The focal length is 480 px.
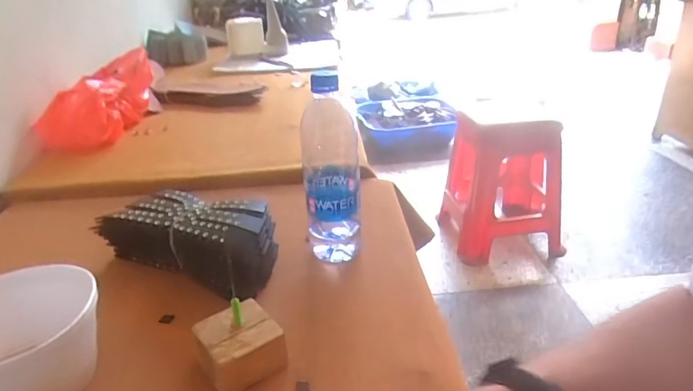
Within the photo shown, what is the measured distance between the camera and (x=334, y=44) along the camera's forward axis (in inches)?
77.73

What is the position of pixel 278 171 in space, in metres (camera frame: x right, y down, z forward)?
(-0.112, -0.039, 0.790)

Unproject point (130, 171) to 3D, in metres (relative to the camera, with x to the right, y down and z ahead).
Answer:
(-0.386, -0.042, 0.855)

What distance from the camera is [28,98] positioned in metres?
0.863

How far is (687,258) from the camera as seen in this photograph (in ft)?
5.972

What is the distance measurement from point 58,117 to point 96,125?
73mm

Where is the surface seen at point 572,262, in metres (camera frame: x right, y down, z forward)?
(0.856, 0.254, 1.816)

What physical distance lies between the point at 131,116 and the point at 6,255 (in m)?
0.497

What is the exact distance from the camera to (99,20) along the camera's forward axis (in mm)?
1241

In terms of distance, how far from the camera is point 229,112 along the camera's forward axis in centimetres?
113.8

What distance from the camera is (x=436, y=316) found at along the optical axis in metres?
0.492

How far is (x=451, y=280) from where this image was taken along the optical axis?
5.736 ft

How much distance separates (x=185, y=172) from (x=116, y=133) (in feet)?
0.789

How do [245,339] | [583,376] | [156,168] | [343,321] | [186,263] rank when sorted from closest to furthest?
[583,376] → [245,339] → [343,321] → [186,263] → [156,168]

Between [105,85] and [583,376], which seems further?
[105,85]

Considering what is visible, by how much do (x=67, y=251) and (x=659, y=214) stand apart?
2295 mm

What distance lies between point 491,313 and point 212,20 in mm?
1982

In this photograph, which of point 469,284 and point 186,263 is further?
point 469,284

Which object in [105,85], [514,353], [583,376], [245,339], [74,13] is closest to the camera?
[583,376]

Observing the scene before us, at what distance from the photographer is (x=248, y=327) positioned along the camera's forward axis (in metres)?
0.423

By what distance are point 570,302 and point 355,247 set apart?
4.323 ft

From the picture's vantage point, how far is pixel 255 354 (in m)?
0.400

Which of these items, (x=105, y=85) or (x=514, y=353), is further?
(x=514, y=353)
